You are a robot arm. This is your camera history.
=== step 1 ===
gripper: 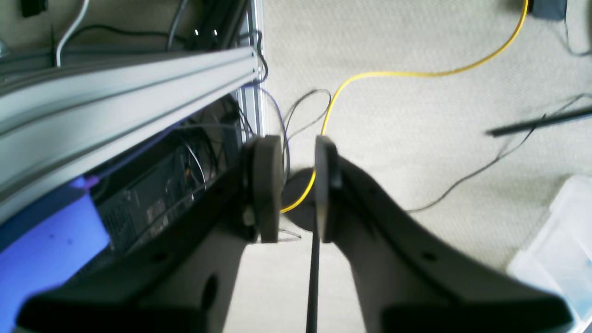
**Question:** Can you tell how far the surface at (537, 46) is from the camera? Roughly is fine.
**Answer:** 525 millimetres

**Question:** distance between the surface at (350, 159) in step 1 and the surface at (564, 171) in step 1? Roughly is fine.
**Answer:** 547 millimetres

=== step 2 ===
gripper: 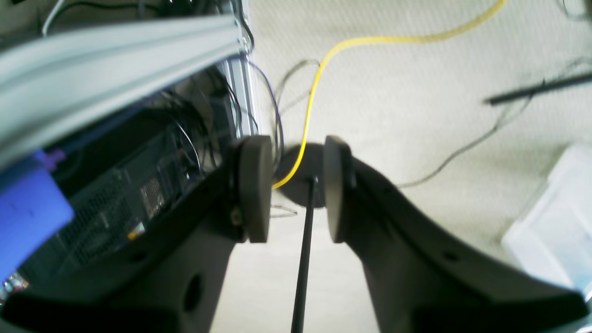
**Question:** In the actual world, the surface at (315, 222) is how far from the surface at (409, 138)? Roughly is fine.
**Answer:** 377 millimetres

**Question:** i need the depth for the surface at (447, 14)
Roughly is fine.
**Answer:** 488 millimetres

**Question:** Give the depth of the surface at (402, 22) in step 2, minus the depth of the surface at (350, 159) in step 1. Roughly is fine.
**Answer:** -198 millimetres

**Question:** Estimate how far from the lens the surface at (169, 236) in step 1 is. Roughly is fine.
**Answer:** 66 millimetres

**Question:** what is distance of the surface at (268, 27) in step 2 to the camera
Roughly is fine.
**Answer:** 546 millimetres

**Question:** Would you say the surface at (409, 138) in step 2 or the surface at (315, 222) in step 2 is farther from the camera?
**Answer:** the surface at (315, 222) in step 2

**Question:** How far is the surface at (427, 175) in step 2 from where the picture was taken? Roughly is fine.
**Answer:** 682 millimetres

